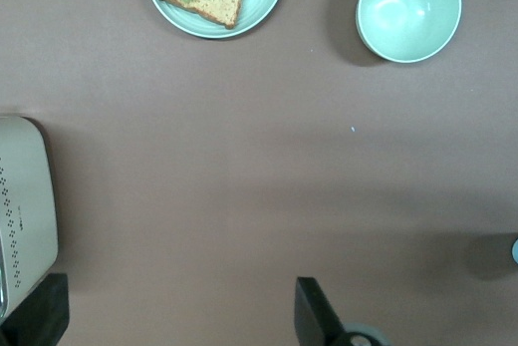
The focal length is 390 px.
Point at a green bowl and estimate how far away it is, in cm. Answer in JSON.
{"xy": [409, 2], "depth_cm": 53.6}
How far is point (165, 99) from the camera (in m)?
0.578
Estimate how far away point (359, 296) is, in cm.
62.0
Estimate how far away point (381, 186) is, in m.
0.591
